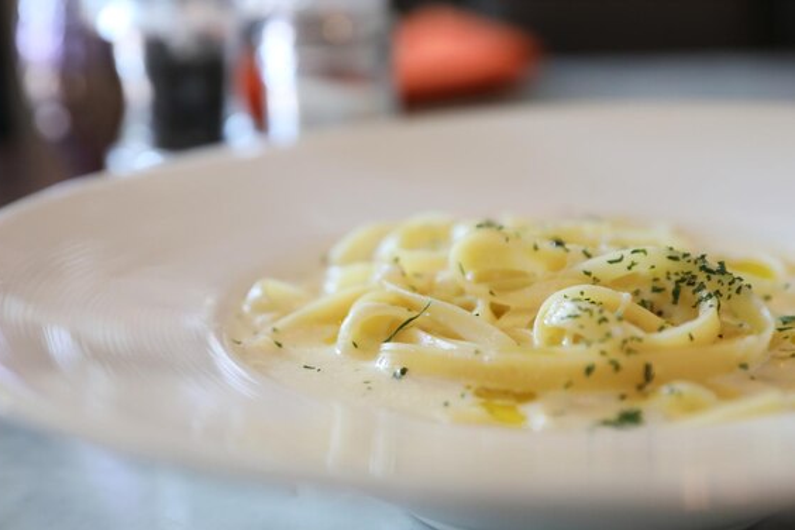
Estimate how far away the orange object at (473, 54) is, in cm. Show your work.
Edges: (393, 60), (535, 39)
Actual span ≈ 5.7 cm
Span in the image = √((535 − 393)² + (60 − 39)²) = 144 px
Focal length ≈ 1330 px
Distance = focal length × actual span ÷ span in the image = 1330 × 5.7 ÷ 144 = 52.6 cm
